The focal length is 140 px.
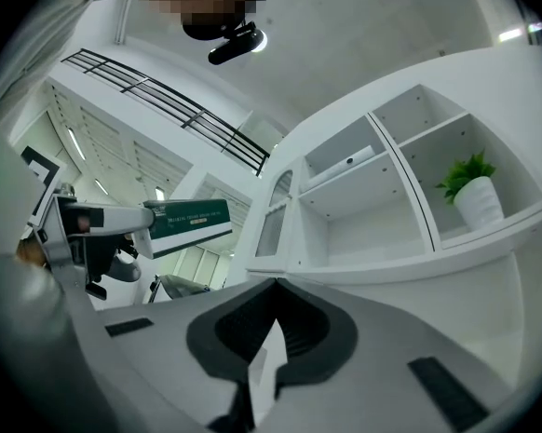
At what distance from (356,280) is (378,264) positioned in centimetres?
16.9

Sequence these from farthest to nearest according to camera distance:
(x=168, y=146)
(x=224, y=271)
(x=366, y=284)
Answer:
(x=224, y=271) > (x=168, y=146) > (x=366, y=284)

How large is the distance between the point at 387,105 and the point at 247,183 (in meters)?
1.894

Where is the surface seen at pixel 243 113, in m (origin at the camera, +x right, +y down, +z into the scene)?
(-0.692, -2.486, 2.895)

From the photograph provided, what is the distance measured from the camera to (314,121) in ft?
5.164

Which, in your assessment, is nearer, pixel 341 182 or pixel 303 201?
pixel 341 182

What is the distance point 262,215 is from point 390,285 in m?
0.664

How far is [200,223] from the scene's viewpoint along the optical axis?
0.196 metres

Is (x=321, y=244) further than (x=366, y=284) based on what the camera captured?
Yes

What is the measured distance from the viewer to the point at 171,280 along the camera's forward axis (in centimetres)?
81.7

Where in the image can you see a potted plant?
(473, 195)

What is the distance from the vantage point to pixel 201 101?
89.94 inches

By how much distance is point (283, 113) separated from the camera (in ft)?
9.199

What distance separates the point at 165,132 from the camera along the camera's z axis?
4.946ft

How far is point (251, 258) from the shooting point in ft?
2.161

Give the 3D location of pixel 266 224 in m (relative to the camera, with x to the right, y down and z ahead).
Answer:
(-0.021, 0.042, 0.707)

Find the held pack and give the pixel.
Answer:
[187,226]

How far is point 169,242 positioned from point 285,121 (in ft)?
12.010

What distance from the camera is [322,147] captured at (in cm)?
65.3
